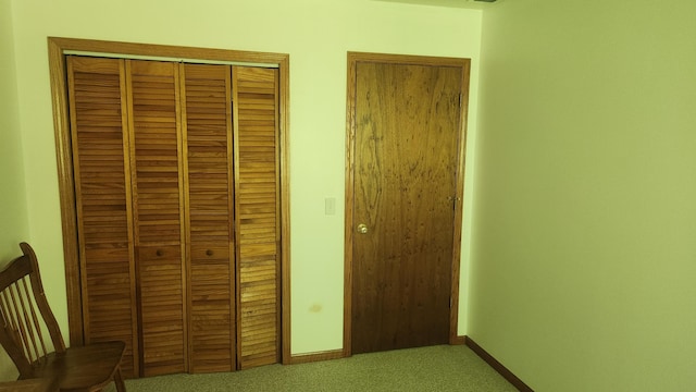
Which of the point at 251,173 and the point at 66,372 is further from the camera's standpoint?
the point at 251,173

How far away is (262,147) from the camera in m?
2.48

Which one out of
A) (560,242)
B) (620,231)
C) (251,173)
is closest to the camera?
(620,231)

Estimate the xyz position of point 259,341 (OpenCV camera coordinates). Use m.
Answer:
(-0.59, 0.96, 2.61)

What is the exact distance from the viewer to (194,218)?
243 cm

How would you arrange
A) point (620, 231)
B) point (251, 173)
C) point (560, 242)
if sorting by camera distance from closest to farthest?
point (620, 231) → point (560, 242) → point (251, 173)

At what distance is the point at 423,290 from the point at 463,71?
158cm

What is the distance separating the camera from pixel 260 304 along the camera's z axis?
258 cm

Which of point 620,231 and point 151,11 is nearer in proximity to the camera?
point 620,231

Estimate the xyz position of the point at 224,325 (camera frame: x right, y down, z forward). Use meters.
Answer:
(-0.79, 0.82, 2.53)

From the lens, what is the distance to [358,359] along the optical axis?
108 inches

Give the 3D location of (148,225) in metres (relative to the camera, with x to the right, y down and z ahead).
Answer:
(-1.20, 0.18, 2.37)

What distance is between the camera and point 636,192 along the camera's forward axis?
1679mm

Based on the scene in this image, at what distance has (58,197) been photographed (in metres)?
2.24

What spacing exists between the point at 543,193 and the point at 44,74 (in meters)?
2.83

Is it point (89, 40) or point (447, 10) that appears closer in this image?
point (89, 40)

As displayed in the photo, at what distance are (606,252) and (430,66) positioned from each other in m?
1.57

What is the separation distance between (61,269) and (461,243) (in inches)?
101

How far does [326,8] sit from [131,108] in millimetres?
1320

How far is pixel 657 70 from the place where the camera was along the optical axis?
1588mm

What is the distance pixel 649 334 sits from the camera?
1627mm

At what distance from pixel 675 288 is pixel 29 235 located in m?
3.15

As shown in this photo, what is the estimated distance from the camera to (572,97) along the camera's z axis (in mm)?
2002
